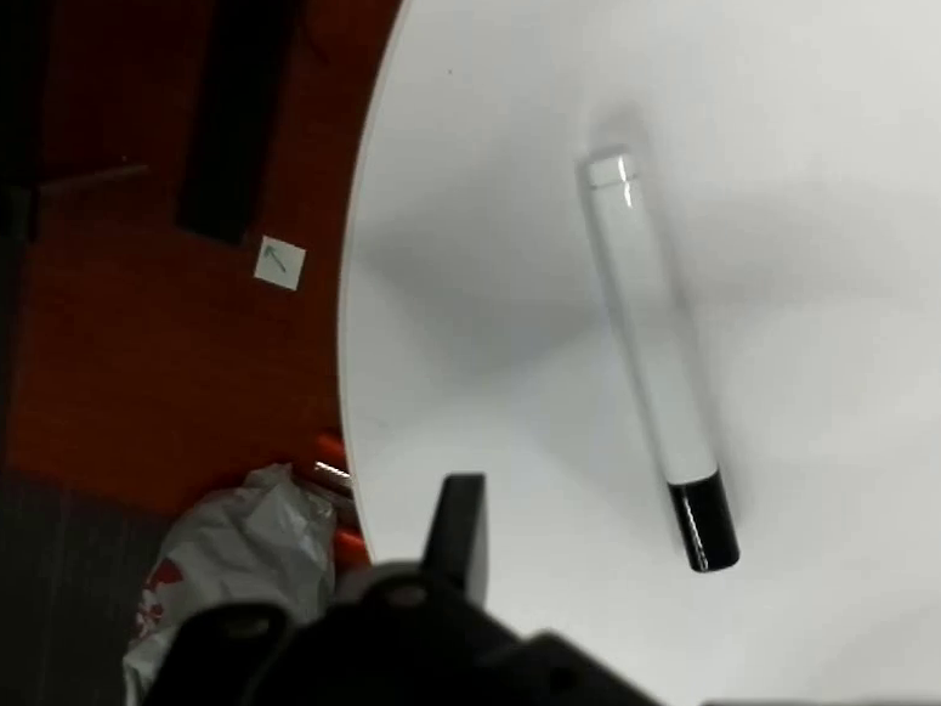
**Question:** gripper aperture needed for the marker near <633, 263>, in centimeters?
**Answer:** Around 1.9 cm.

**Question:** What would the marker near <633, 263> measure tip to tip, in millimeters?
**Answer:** Around 133 mm.

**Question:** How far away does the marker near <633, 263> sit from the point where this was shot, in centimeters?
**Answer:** Around 26.6 cm.

